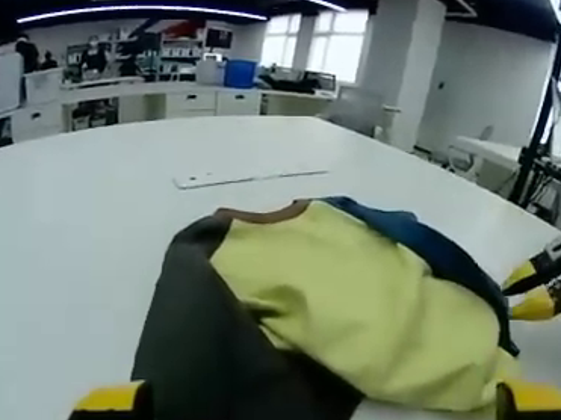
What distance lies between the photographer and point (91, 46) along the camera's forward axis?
4102 mm

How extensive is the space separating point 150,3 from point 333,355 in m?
7.185

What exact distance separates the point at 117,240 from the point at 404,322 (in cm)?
29.9

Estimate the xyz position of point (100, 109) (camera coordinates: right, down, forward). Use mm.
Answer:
(-2554, -1478, 3831)

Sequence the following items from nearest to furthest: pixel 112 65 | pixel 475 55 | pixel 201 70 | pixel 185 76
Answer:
pixel 201 70 → pixel 475 55 → pixel 112 65 → pixel 185 76

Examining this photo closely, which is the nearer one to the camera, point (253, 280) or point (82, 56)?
point (253, 280)

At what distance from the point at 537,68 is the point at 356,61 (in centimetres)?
314.9

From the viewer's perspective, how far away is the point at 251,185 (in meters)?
0.503

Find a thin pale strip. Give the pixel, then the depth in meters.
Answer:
[251,177], 0.531 meters

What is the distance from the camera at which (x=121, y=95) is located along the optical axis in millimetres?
1931

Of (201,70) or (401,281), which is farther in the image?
(201,70)

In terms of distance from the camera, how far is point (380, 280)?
0.902 feet

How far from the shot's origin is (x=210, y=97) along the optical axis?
7.399 ft

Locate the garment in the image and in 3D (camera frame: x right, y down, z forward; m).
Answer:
(322, 315), at (0.028, 0.072, 0.209)

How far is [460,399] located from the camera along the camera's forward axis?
0.518 feet

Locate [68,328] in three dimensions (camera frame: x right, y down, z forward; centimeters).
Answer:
(-17.3, 8.6, 20.1)

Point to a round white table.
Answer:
(5, 277)

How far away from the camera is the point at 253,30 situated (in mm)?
7035

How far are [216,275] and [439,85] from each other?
5510 mm

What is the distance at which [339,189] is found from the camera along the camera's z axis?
1.748 ft
